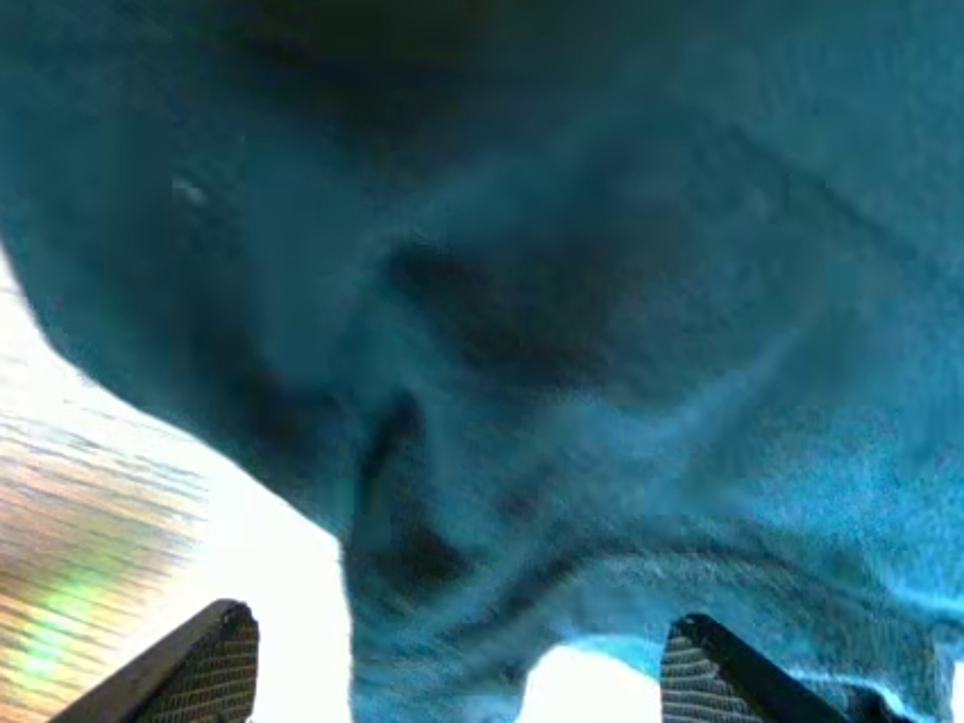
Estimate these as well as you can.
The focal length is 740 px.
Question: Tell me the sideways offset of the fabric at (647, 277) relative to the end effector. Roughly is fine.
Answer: It's 0.02 m to the right.

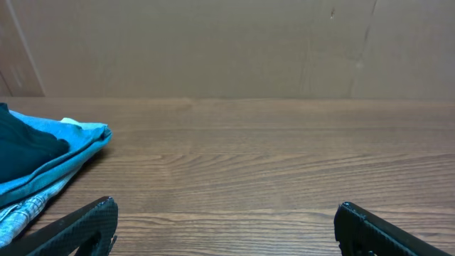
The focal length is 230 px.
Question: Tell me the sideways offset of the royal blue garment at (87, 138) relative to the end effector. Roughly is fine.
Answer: It's 0.22 m to the left.

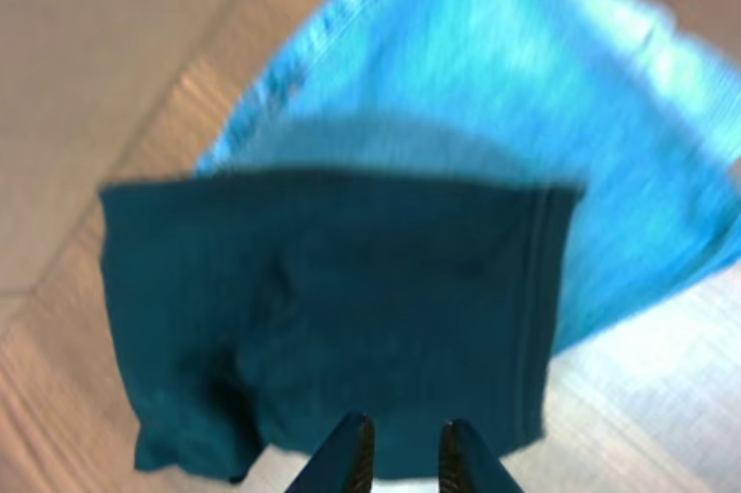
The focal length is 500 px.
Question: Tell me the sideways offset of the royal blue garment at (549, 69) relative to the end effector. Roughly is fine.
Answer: It's 0.08 m to the right.

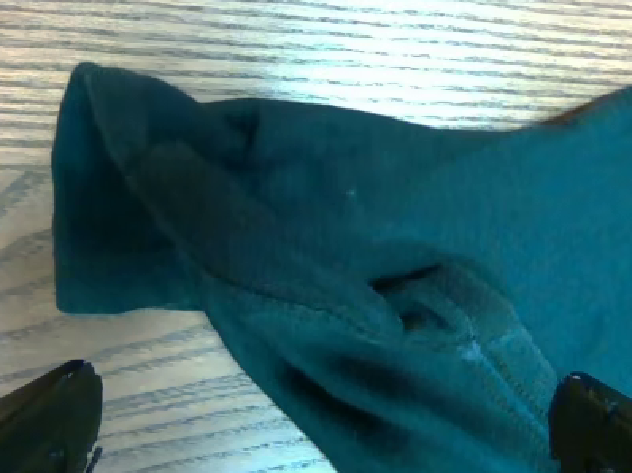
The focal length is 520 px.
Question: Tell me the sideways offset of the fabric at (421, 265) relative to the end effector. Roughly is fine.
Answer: It's 0.03 m to the right.

